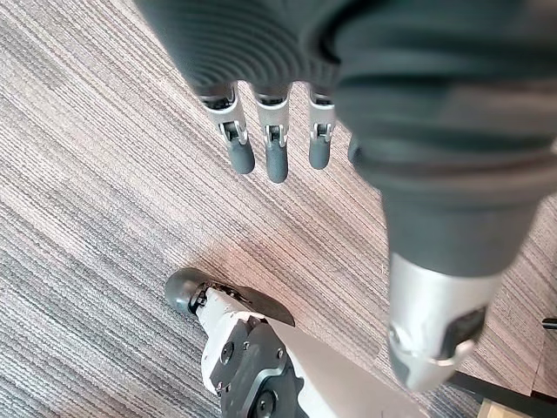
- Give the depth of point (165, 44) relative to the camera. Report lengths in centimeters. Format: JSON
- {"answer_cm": 7.1}
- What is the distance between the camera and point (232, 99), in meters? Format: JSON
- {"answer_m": 0.119}
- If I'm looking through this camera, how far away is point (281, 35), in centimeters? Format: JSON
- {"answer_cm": 6.4}
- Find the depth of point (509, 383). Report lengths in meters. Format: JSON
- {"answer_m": 0.518}
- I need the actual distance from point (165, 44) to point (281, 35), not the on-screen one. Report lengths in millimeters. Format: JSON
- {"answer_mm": 32}
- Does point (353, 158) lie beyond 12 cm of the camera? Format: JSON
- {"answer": false}
